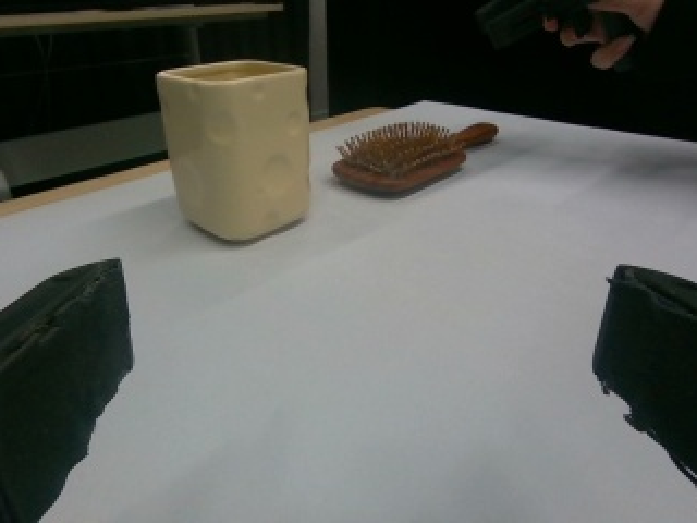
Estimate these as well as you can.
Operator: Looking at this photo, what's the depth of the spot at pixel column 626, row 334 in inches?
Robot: Approx. 3.4 inches
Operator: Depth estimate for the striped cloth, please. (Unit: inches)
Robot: I can't spot any striped cloth.
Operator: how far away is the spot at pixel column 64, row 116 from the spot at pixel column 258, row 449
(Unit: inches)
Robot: Approx. 69.2 inches
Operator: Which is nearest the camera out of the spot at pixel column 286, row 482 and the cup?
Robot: The spot at pixel column 286, row 482
